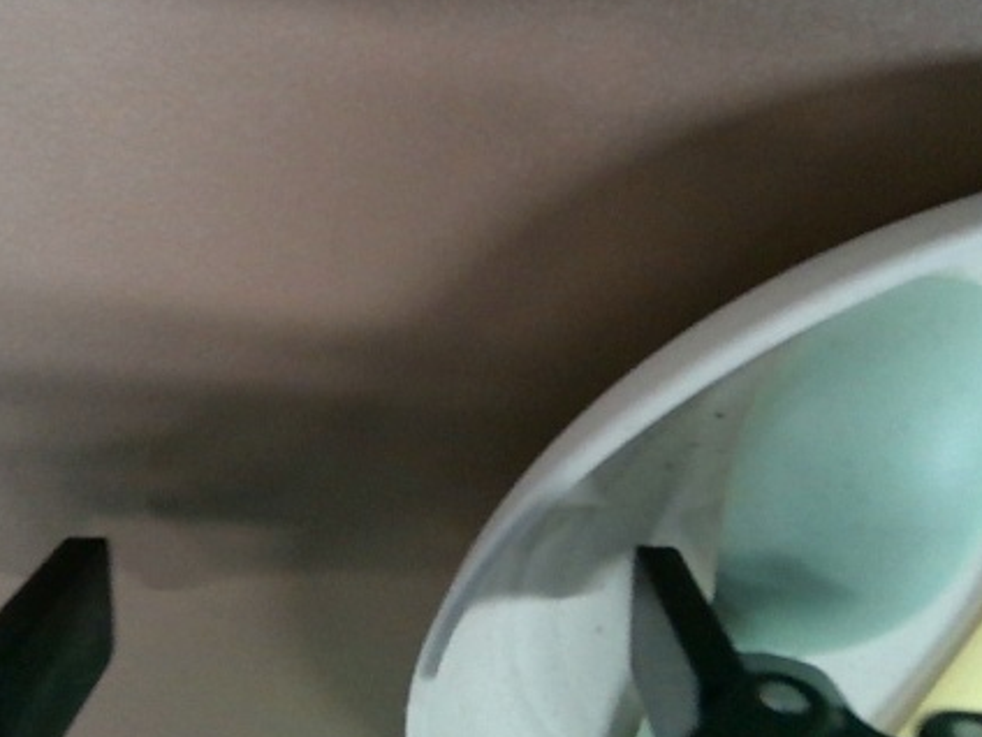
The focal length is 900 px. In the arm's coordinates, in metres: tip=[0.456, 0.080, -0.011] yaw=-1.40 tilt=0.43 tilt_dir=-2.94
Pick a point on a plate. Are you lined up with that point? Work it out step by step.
Plate: pixel (522, 712)
Where the gripper would land: (372, 597)
Gap right in the picture ≈ 0.027 m
Gap up in the picture ≈ -0.023 m
Picture right, in the arm's axes = (cos(yaw), sin(yaw)) = (cos(-1.40), sin(-1.40)) = (0.170, -0.985)
Picture up, in the arm's axes = (-sin(yaw), cos(yaw)) = (0.985, 0.170)
Move = gap right * picture right + gap up * picture up = 0.027 * (0.170, -0.985) + (-0.023) * (0.985, 0.170) = (-0.018, -0.031) m
New position = tip + move = (0.456, 0.080) + (-0.018, -0.031) = (0.438, 0.049) m
Length of the move = sqrt((-0.018)^2 + (-0.031)^2) = 0.036 m
Lined up (within 0.02 m)? 0.036 >= 0.02, so no
